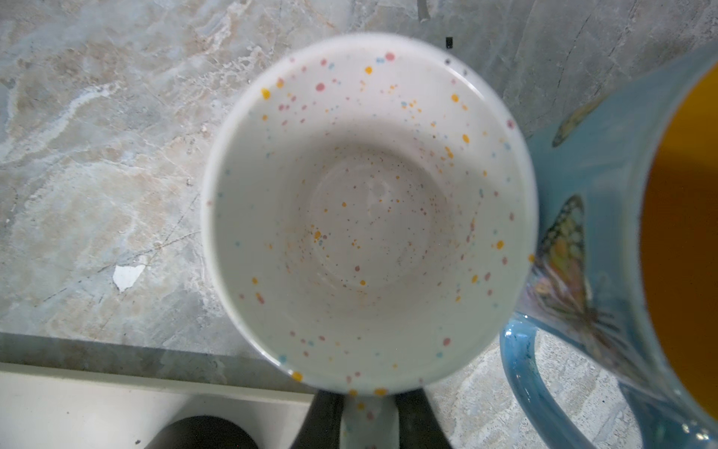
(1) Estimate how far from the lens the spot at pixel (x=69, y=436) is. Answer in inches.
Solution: 6.2
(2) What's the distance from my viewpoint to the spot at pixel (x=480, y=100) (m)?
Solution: 0.065
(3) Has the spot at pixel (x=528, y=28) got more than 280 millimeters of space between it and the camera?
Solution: No.
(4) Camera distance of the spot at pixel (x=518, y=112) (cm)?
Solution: 16.3
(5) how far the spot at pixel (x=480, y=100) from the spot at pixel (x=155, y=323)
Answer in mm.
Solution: 209
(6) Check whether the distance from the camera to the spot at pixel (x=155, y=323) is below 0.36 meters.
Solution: Yes.
